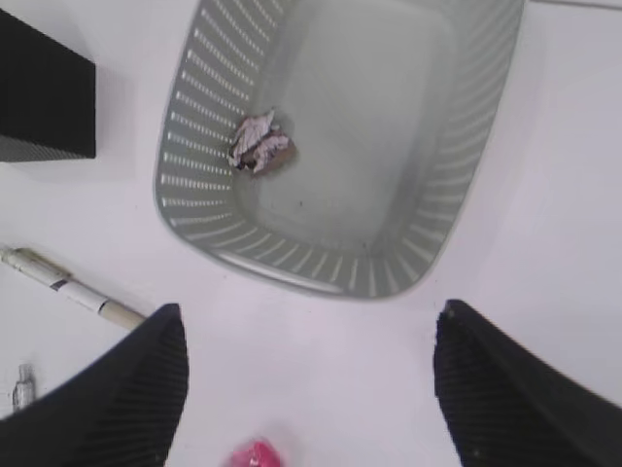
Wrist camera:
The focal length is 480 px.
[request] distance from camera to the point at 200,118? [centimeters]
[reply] 27.5 centimeters from the camera.
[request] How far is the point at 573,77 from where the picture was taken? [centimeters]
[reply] Depth: 30.4 centimeters.
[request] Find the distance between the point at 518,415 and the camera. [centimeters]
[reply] About 7.7 centimeters.
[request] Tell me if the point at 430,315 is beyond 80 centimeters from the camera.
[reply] No.
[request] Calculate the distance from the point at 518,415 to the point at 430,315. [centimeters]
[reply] Just about 24.0 centimeters.
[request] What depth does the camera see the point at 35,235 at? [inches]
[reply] Its depth is about 13.7 inches.
